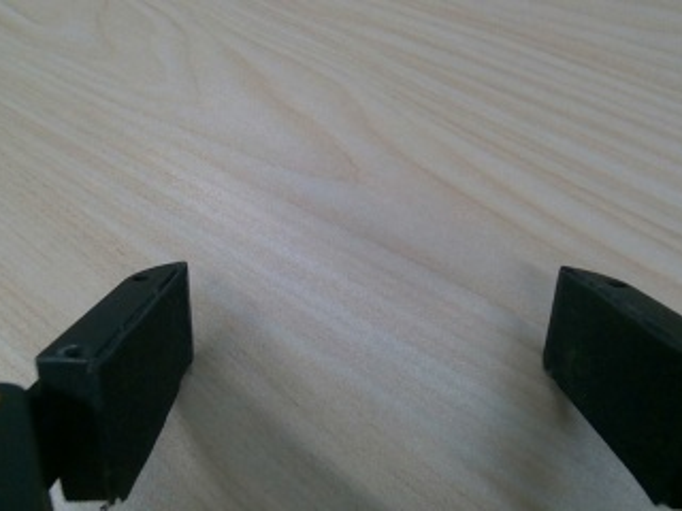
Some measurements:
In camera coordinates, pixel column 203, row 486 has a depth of 88 mm.
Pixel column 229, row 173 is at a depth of 125 mm.
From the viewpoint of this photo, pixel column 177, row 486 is 87 mm away.
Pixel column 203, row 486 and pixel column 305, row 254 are 55 mm apart.
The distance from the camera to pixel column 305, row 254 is 114 mm.
